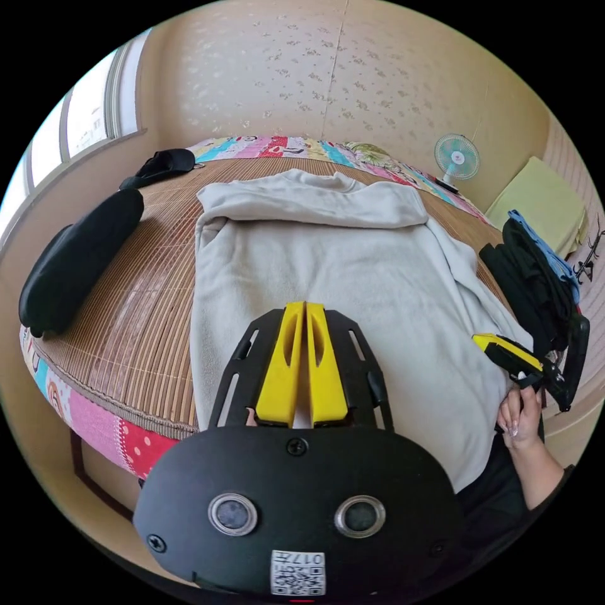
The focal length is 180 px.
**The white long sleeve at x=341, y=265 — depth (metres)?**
The camera is 0.252 meters from the white long sleeve at x=341, y=265.

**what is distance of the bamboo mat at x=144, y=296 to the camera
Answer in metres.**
Its depth is about 0.195 meters.

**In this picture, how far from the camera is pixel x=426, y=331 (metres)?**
Roughly 0.203 meters.

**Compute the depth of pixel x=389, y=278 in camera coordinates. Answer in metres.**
Around 0.249 meters.

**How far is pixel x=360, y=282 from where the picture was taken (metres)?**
0.237 meters from the camera.

